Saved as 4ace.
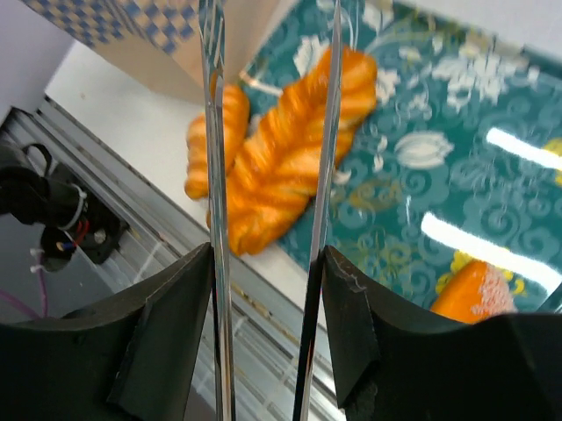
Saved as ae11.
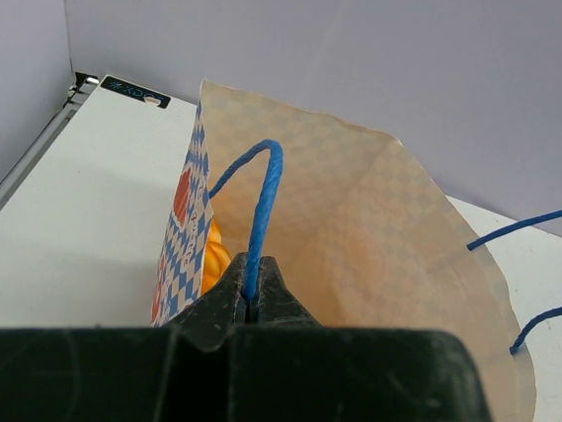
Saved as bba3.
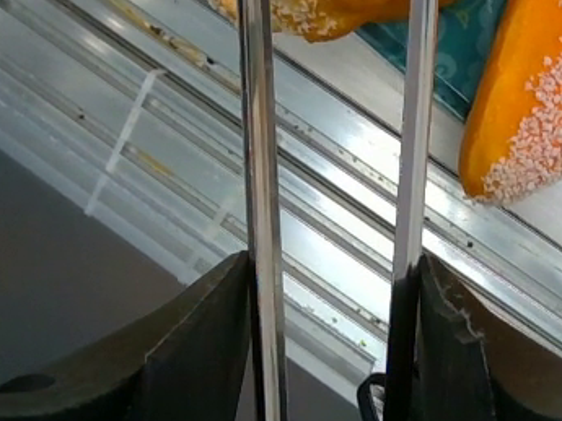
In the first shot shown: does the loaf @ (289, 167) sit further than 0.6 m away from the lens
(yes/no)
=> no
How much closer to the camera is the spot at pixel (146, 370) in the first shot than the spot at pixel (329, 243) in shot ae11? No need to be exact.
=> 0.32 m
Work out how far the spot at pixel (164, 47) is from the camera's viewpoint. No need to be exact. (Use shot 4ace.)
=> approximately 0.33 m
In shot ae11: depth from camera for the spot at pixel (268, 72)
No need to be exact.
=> approximately 0.63 m
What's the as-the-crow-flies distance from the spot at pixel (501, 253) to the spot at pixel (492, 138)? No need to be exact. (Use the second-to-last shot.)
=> approximately 0.21 m
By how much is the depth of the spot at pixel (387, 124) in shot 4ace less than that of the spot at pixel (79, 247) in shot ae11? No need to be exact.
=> 0.12 m
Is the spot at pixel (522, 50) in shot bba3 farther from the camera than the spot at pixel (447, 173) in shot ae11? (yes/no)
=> no
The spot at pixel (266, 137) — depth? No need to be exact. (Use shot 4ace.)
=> approximately 0.34 m
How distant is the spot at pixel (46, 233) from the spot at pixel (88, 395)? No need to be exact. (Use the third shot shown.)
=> approximately 0.34 m
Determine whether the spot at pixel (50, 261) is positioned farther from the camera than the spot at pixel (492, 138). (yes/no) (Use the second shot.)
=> no
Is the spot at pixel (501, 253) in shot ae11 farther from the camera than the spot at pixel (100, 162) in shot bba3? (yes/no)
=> yes
